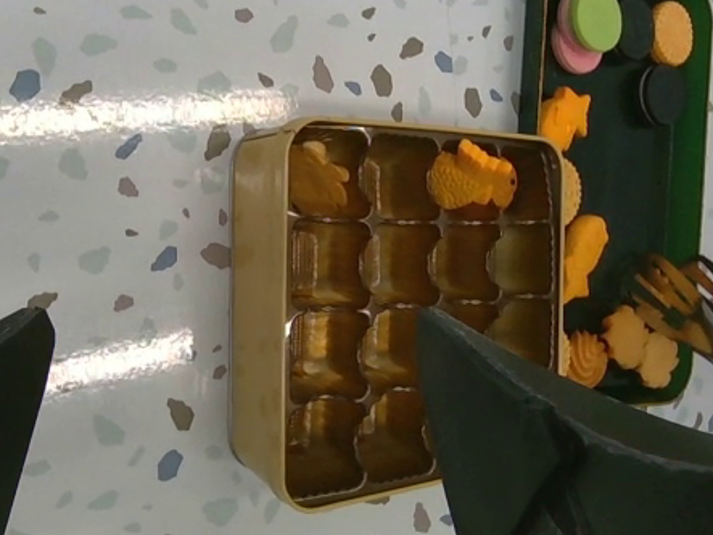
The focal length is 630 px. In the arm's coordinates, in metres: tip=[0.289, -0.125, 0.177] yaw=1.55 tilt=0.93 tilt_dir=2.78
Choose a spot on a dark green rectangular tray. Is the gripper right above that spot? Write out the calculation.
Dark green rectangular tray: at (642, 171)
Where the gripper would land: (99, 273)
Error right in the picture: about 0.405 m
Error up in the picture: about 0.064 m
Picture right, in the arm's axes = (cos(yaw), sin(yaw)) = (cos(1.55), sin(1.55)) = (0.021, 1.000)
Picture up, in the arm's axes = (-sin(yaw), cos(yaw)) = (-1.000, 0.021)
Move = error right * picture right + error up * picture up = 0.405 * (0.021, 1.000) + 0.064 * (-1.000, 0.021) = (-0.055, 0.406) m
Goal = tip + move = (0.289, -0.125) + (-0.055, 0.406) = (0.234, 0.281) m
Distance to move = sqrt((-0.055)^2 + 0.406^2) = 0.410 m
Lined up (within 0.02 m)? 0.410 >= 0.02, so no
